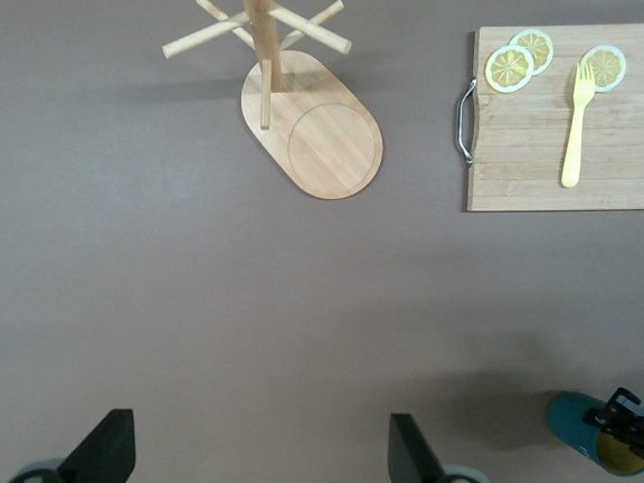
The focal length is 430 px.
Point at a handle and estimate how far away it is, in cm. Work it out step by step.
Pixel: (573, 157)
Edges: (569, 187), (579, 107)
Apparent size = √((579 - 569)² + (187 - 107)²) = 81 px
Physical size ≈ 10.4 cm
Distance = focal length · physical size / apparent size = 430 · 10.4 / 81 = 55.2 cm
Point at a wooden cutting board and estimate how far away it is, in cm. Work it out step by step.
Pixel: (521, 133)
Edges: (556, 27), (556, 209)
Apparent size = 209 - 27 = 182 px
Physical size ≈ 23.6 cm
Distance = focal length · physical size / apparent size = 430 · 23.6 / 182 = 55.8 cm
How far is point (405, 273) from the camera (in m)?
0.624
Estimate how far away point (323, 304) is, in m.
0.632
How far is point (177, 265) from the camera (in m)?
0.627
